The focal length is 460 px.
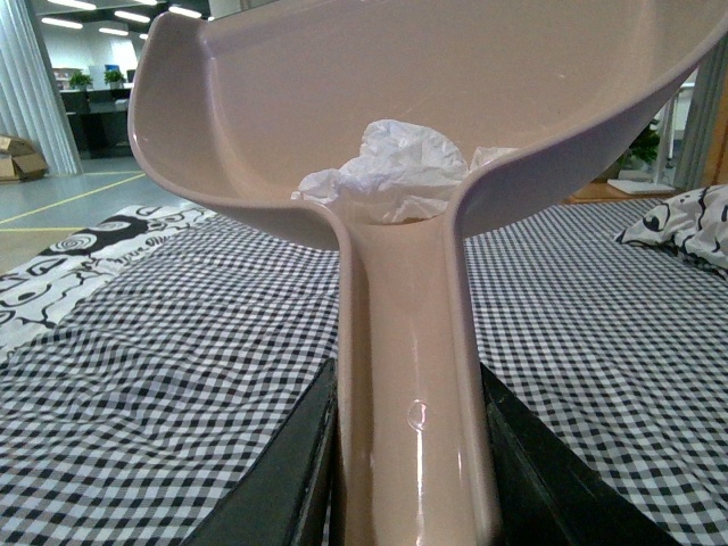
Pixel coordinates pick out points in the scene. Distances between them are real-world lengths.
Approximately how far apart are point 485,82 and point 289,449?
0.166 metres

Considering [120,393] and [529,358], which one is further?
[529,358]

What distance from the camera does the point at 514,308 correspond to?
34.29 inches

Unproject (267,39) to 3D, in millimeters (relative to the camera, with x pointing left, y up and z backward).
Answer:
(49, 123, -231)

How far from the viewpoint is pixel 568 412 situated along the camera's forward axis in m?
0.591

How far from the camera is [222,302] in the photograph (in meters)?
0.787

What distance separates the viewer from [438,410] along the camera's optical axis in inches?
3.43

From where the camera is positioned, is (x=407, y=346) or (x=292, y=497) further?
(x=407, y=346)

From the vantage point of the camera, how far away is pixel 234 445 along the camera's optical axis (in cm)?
49.5

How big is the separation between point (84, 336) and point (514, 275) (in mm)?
839

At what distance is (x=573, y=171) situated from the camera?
0.112 m

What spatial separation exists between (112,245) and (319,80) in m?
1.218

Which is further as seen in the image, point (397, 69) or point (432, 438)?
point (397, 69)

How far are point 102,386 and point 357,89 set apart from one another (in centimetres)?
56.2

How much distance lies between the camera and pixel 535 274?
3.351ft

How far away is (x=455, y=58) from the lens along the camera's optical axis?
0.627 feet

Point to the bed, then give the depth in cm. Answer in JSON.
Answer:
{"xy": [149, 375], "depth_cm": 59.5}

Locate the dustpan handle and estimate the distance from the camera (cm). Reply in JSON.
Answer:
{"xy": [412, 341], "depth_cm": 9.9}

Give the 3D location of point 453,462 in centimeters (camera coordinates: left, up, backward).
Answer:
(-1.6, -3.3, -8.1)
